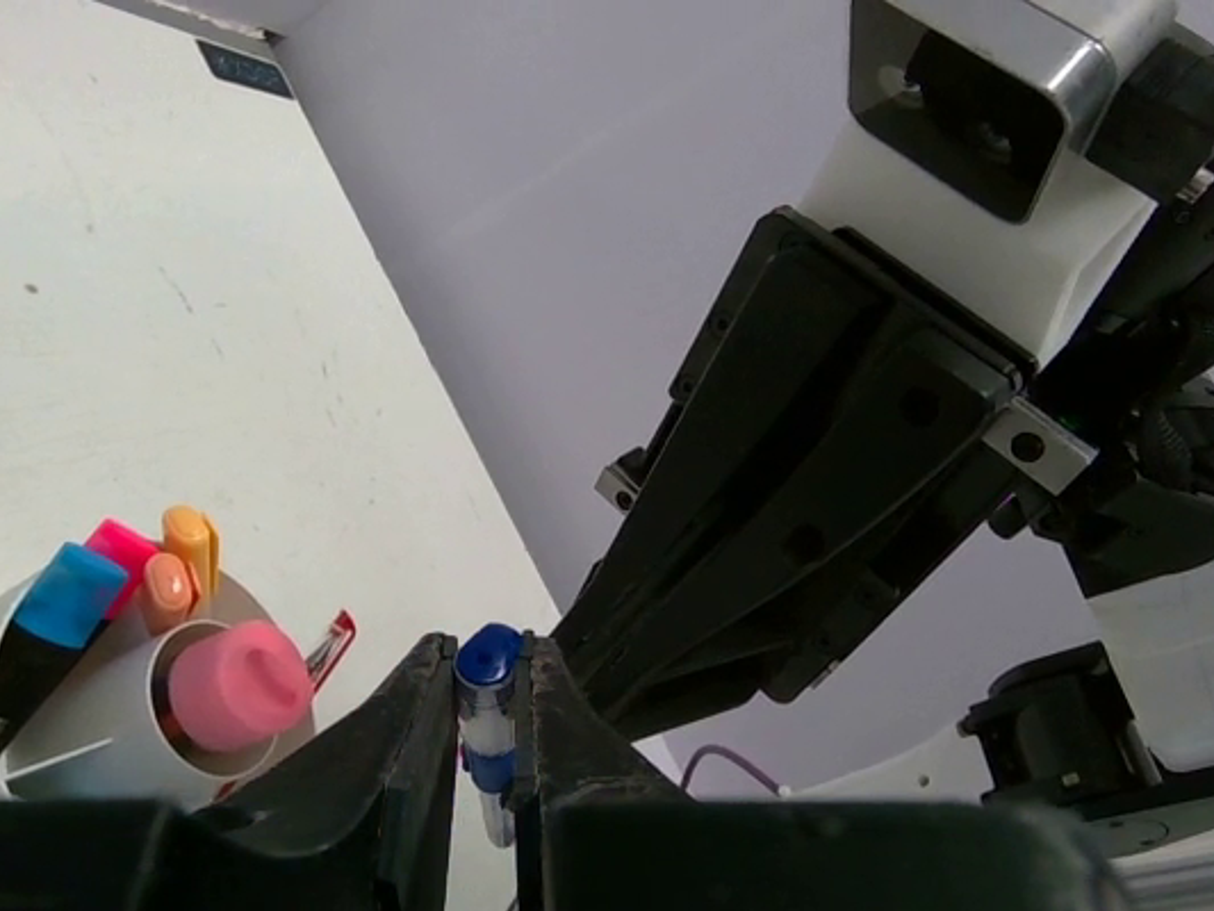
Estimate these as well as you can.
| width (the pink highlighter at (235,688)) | 5.4 cm |
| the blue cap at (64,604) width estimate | 2.5 cm |
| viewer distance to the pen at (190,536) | 35.0 cm |
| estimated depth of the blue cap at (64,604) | 31.5 cm |
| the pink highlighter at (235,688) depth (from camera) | 30.7 cm |
